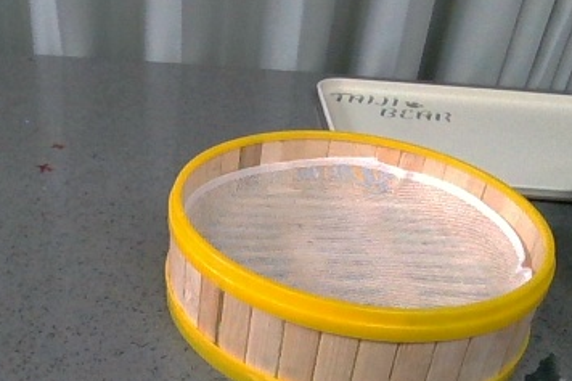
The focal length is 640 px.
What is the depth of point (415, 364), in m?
0.297
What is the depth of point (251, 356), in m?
0.319
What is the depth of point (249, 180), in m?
0.452
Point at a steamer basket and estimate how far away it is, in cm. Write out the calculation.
Pixel: (314, 352)
Opposite edges: (171, 234), (531, 317)
Size in pixels = √((531 − 171)² + (317 − 234)²) = 369 px
Physical size ≈ 18.4 cm
Distance = focal length × physical size / size in pixels = 640 × 18.4 / 369 = 31.9 cm
